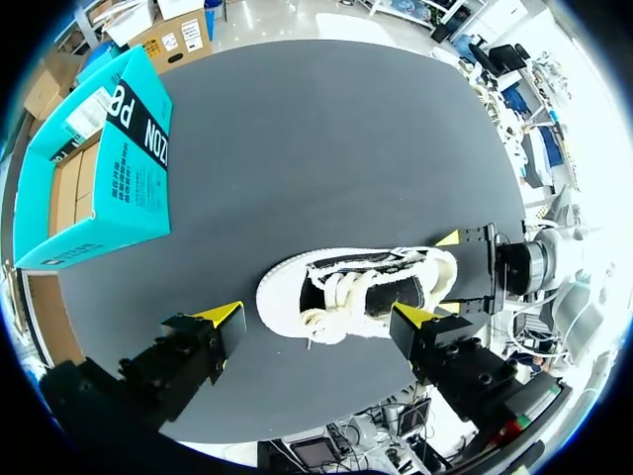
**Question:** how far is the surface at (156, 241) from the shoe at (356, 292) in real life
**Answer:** 10.1 inches

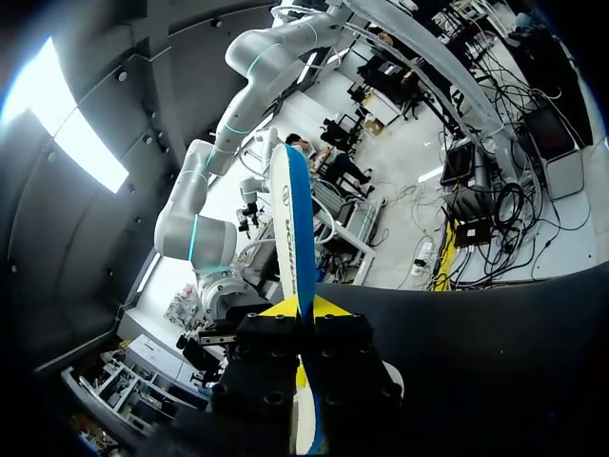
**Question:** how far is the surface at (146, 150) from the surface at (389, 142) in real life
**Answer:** 160.5 inches

